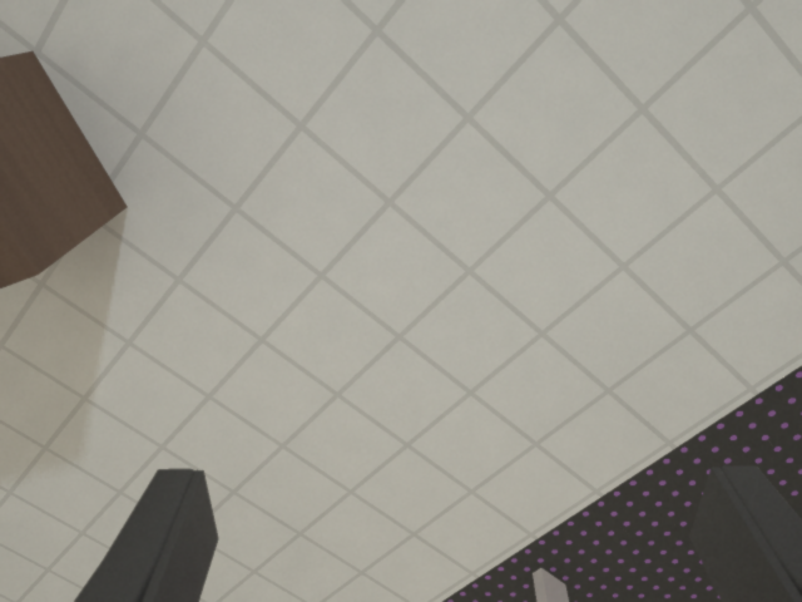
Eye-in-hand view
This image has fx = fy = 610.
Input: In this wrist-cam shot, is pixel (296, 448) right of the fingers?
Output: nope
Input: How far apart are the jaw tips and pixel (316, 23), in centimetres? Leave out the unit.
Output: 12.0
Input: Report the horizontal and vertical correction that brings the gripper in line with pixel (623, 289). (in centimetres)
Output: right 5.7; up 0.5
Input: From this vantage point, how far off is pixel (296, 448), in centimetres? Leave out the unit.
Output: 22.4
